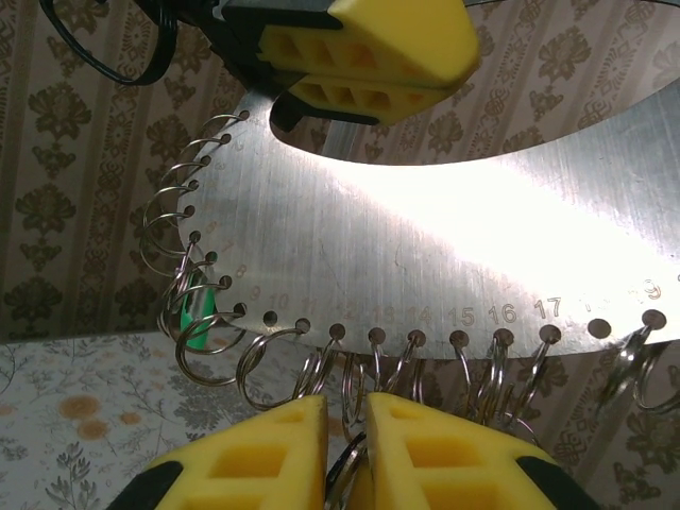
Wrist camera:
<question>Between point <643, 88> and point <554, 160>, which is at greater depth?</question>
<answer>Point <643, 88></answer>
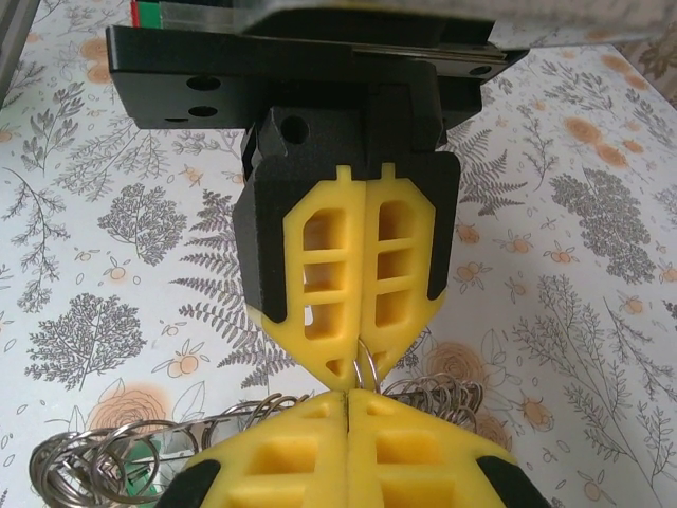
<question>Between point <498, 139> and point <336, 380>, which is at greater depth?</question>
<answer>Point <498, 139></answer>
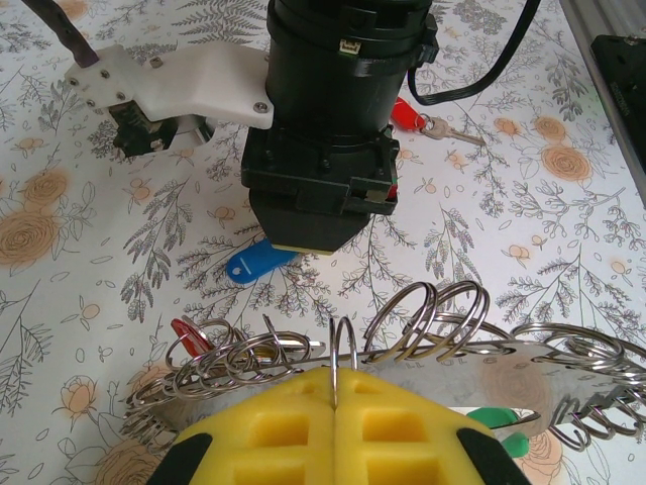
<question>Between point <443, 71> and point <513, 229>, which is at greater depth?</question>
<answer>Point <443, 71></answer>
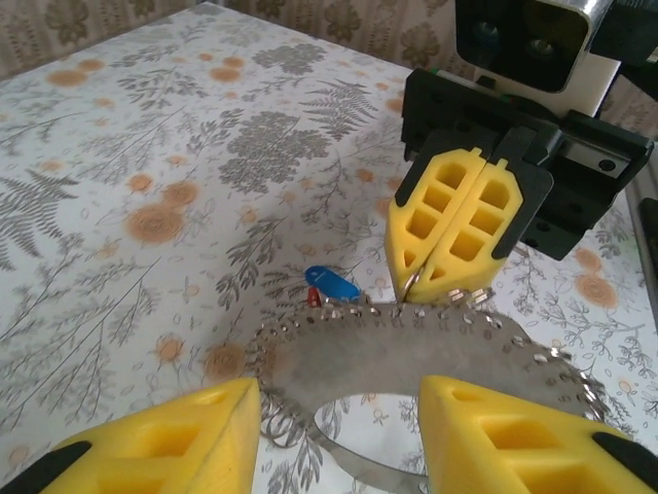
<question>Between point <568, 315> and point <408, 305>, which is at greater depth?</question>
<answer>Point <568, 315></answer>
